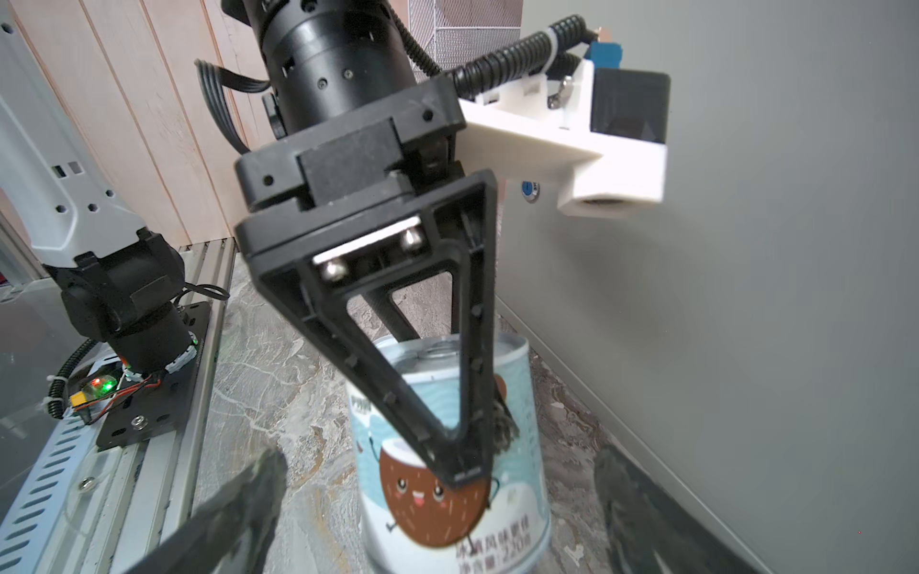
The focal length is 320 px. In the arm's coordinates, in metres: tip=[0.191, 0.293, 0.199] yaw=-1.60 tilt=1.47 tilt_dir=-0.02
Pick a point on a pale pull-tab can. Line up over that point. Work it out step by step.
Pale pull-tab can: at (436, 517)
Going straight down, the gripper lands at: (433, 464)
Offset right in the picture ~ 0.001 m
Offset up in the picture ~ -0.007 m
Picture right, in the arm's axes = (cos(yaw), sin(yaw)) = (cos(-1.60), sin(-1.60)) = (-0.029, -1.000)
Picture up, in the arm's axes = (-sin(yaw), cos(yaw)) = (1.000, -0.029)
Move = offset right * picture right + offset up * picture up = 0.001 * (-0.029, -1.000) + (-0.007) * (1.000, -0.029) = (-0.007, -0.001) m
Goal = tip + move = (0.191, 0.293) + (-0.007, -0.001) = (0.184, 0.292) m
Length of the move = sqrt((-0.007)**2 + (-0.001)**2) = 0.007 m
Lined up already (within 0.02 m)? 0.007 < 0.02, so yes
